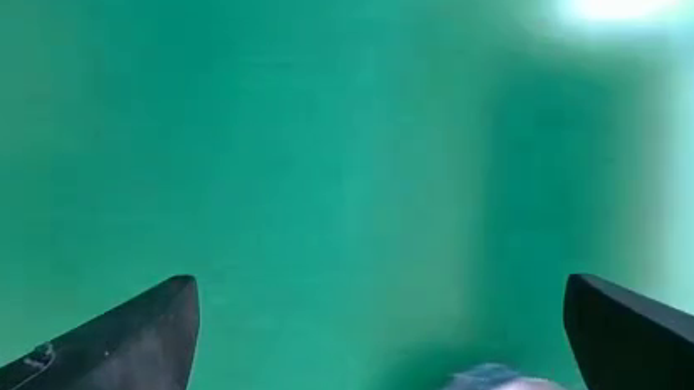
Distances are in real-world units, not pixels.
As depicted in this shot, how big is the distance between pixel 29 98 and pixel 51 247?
5.2cm

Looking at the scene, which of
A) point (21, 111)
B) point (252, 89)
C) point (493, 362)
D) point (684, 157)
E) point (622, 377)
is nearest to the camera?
point (622, 377)

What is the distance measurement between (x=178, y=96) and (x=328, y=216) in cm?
8.1

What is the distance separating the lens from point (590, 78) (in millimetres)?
328

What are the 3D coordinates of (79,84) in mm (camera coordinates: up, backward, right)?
(39, -196, -96)

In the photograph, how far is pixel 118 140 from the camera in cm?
20.2

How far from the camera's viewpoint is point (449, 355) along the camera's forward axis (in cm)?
27.7

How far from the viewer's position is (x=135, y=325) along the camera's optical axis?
80 millimetres

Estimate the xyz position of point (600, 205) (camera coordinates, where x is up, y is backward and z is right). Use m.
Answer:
(-0.007, -0.333, 0.155)

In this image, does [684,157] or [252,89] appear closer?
[252,89]

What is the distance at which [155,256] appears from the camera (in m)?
0.208

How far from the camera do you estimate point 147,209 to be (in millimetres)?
206

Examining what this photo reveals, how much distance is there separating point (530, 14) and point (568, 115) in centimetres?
6.2

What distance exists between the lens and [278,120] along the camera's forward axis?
0.761 feet

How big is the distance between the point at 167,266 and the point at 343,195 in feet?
0.270

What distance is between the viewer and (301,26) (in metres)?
0.237

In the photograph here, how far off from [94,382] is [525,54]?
0.286 meters

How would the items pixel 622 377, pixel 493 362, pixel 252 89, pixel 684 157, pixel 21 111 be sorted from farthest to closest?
pixel 684 157 → pixel 493 362 → pixel 252 89 → pixel 21 111 → pixel 622 377

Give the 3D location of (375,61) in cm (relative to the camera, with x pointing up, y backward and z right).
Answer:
(6.2, -25.5, 1.3)

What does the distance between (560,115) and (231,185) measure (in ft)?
0.651

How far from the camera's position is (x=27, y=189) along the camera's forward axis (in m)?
0.187

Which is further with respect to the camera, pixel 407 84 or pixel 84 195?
pixel 407 84

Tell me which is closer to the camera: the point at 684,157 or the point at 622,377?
the point at 622,377
